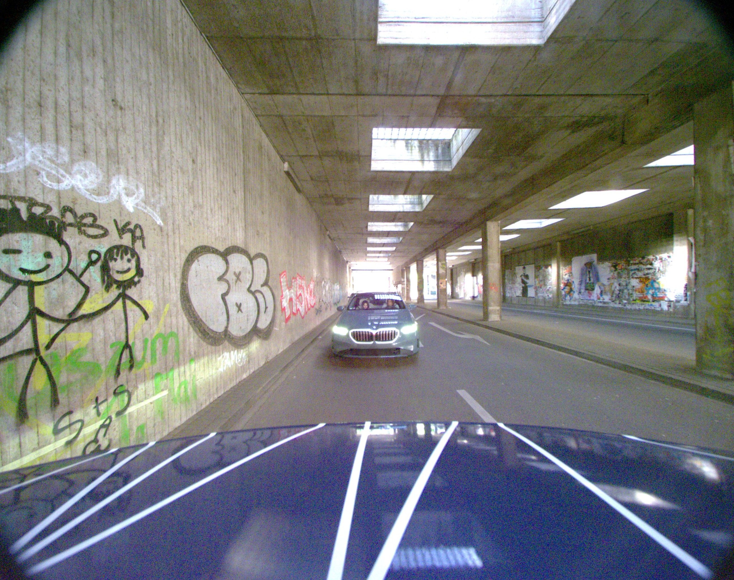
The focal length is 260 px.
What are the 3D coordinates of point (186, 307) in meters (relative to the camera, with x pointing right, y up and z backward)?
(-2.17, -0.18, -3.07)

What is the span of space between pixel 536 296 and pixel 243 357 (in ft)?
72.6

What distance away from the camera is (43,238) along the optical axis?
1709mm

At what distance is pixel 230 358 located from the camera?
4021 mm

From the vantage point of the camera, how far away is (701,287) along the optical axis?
3.81 metres

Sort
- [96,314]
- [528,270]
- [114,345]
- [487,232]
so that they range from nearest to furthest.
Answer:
[96,314] → [114,345] → [487,232] → [528,270]

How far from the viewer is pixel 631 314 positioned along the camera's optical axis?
13023 millimetres

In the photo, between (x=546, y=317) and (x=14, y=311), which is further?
(x=546, y=317)

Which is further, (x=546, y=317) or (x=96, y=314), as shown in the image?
(x=546, y=317)

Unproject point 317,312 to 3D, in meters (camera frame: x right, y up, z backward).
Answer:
(-2.23, -0.84, -11.24)

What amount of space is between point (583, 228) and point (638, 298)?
485cm

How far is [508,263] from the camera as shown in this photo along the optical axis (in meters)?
24.3

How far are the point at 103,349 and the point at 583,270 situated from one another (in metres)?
20.6

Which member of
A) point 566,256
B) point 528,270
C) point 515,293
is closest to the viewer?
point 566,256

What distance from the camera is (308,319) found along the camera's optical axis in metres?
9.39

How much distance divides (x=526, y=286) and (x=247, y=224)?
22788mm

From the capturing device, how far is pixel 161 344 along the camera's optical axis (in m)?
2.67

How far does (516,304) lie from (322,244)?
18.0 metres

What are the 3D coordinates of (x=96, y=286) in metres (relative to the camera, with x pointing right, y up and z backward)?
(-2.17, 0.05, -2.06)

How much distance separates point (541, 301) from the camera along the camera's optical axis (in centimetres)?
1977

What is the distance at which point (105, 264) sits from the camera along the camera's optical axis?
2.12 m

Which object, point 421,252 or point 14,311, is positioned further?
point 421,252

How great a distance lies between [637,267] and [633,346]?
9126 mm
